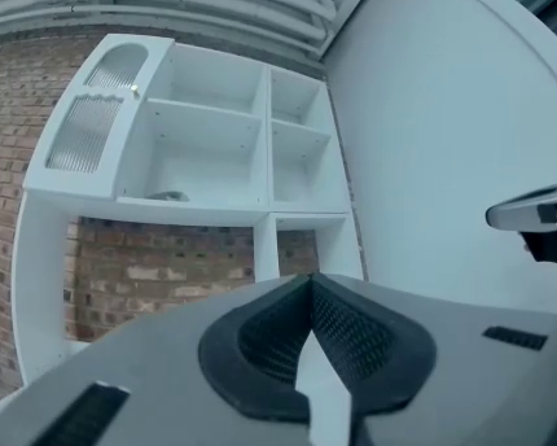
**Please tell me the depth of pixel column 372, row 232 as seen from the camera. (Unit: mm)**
995 millimetres.

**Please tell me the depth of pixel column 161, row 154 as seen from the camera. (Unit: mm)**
713 millimetres.

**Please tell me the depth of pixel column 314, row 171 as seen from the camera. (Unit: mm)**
862 millimetres.

